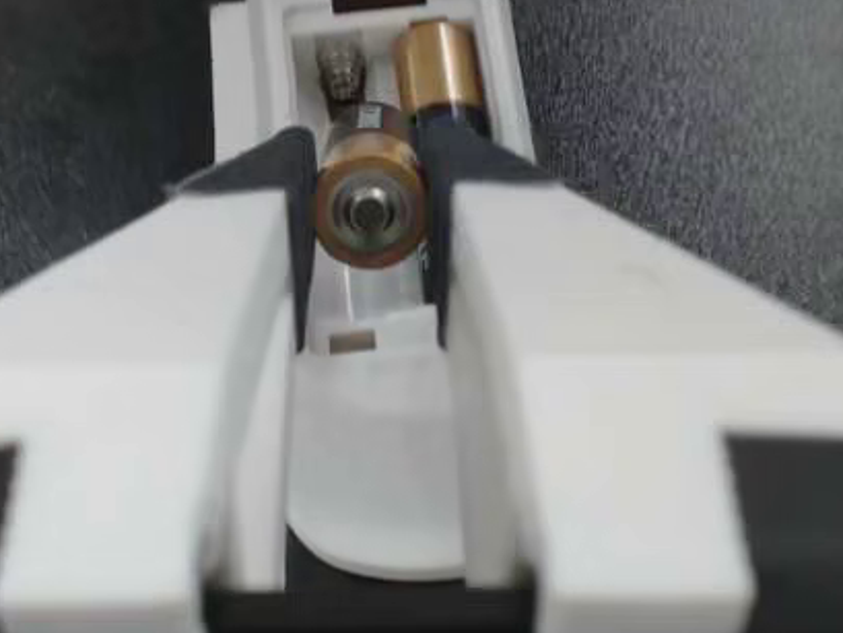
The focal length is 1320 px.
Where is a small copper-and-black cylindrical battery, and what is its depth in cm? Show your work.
Pixel: (440, 79)
Opposite edges: (398, 88), (479, 74)
Size in pixels = √((479 − 398)² + (88 − 74)²) = 82 px
Actual size ≈ 1.3 cm
Depth = focal length × actual size ÷ size in pixels = 1320 × 1.3 ÷ 82 = 20.9 cm
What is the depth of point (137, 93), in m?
0.24
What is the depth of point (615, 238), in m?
0.09
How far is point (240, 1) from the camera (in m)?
0.25
